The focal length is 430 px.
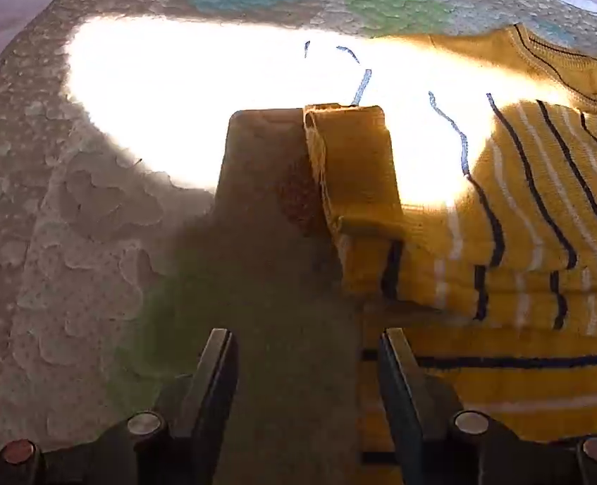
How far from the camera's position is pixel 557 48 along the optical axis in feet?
0.994

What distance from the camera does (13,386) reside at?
14.5 centimetres

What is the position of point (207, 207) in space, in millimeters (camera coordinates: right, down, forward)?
(-43, -16, 204)

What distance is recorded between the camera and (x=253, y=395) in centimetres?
16.0

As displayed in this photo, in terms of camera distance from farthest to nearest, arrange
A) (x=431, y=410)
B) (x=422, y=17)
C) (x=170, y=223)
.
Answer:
1. (x=422, y=17)
2. (x=170, y=223)
3. (x=431, y=410)

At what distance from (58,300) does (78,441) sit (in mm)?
63

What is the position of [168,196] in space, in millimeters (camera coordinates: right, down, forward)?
(-64, -22, 204)

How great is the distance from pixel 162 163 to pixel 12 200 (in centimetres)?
8.6

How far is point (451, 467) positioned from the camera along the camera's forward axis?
7.1 cm

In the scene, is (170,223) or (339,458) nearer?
(339,458)

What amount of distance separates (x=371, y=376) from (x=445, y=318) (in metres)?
0.041

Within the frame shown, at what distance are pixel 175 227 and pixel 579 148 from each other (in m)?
0.240

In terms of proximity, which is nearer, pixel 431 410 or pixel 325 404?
pixel 431 410

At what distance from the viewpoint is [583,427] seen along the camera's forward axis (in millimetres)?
145

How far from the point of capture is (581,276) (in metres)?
0.179

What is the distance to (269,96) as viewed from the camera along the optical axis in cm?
24.7

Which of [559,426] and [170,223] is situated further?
[170,223]

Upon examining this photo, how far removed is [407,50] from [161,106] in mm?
166

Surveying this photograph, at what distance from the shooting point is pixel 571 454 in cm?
6.7

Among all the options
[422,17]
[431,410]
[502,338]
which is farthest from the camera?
[422,17]

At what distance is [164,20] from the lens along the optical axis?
0.927ft

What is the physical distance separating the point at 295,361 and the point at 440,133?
144mm

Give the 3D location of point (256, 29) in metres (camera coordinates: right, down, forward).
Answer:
(-0.031, -0.153, 0.284)
